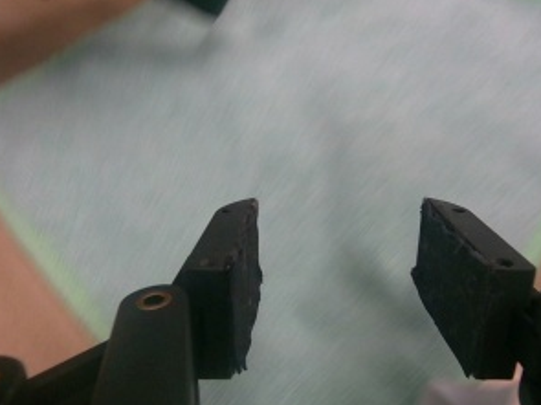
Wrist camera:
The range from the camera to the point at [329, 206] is 14.6 centimeters.
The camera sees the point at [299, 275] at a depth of 13.2 centimeters.
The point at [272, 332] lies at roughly 12.3 centimeters from the camera.
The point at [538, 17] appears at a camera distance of 19.0 centimeters.
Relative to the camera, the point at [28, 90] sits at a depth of 21.9 centimeters.
